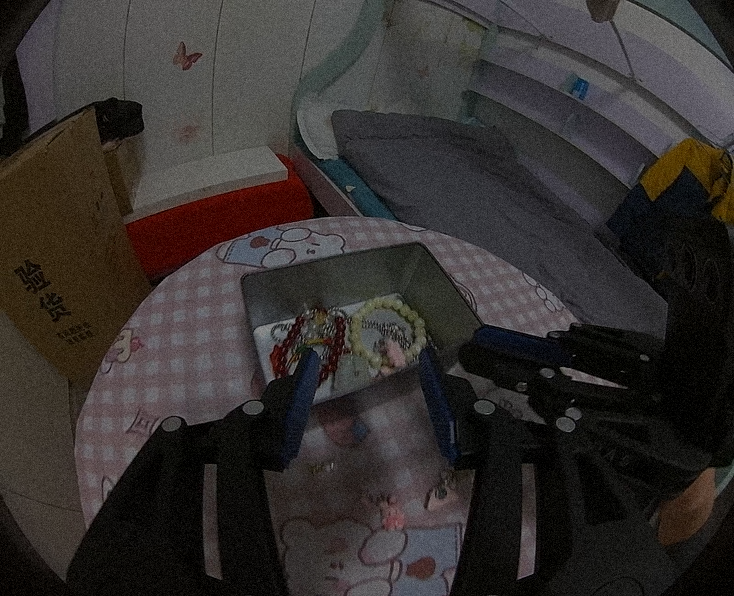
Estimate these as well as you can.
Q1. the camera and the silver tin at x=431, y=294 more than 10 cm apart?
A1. yep

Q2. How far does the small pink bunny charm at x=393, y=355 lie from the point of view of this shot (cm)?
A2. 22.0

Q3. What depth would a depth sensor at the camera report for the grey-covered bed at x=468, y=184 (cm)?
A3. 95.7

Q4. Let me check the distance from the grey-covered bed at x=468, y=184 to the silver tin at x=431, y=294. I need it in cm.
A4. 88.0

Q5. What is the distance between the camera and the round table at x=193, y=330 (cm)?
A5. 20.1

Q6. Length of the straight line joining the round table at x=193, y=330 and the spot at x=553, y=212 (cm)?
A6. 123.1

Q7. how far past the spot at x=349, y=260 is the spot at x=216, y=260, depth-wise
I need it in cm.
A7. 5.0

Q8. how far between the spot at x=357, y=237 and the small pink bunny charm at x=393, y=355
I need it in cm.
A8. 14.6

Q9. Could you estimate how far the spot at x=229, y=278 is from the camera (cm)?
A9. 24.4

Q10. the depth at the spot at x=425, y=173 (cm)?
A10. 94.4

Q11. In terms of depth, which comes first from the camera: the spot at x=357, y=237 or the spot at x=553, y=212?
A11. spot at x=357, y=237

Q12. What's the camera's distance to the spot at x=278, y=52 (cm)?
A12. 85.2

